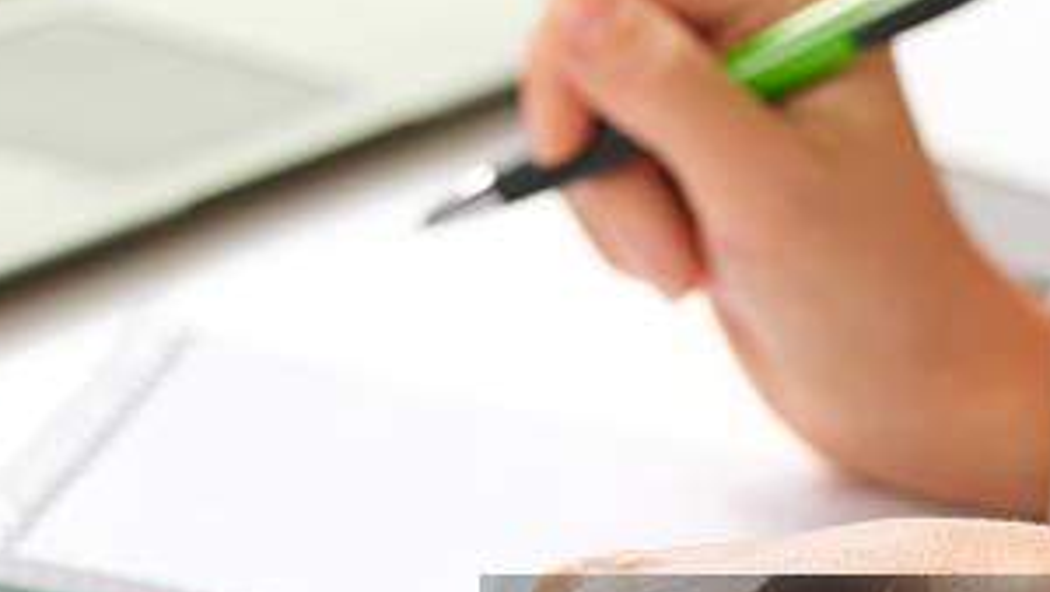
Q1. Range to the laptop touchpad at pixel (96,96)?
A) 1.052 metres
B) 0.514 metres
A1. A) 1.052 metres

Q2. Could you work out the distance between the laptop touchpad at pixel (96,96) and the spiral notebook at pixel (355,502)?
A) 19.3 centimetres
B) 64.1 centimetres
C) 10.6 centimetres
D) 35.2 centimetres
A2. A) 19.3 centimetres

